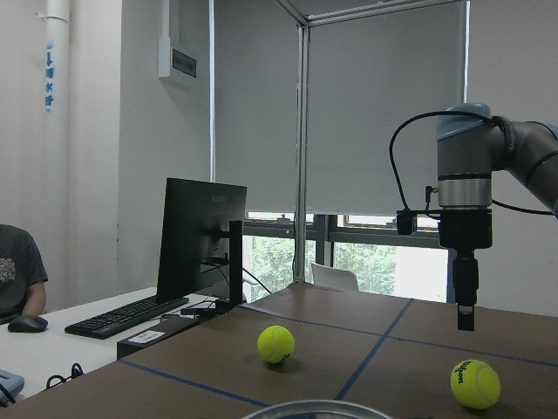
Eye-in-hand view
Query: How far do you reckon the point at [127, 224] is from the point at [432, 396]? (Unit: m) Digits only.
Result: 2.01
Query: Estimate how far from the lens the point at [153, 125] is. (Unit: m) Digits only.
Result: 2.47
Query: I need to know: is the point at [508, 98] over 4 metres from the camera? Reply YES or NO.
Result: NO.
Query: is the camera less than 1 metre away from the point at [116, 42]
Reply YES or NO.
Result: NO.
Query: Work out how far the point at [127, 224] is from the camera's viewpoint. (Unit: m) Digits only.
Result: 2.31
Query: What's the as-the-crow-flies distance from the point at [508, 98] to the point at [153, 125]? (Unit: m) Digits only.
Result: 2.03
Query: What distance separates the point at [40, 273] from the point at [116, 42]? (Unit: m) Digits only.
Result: 1.30
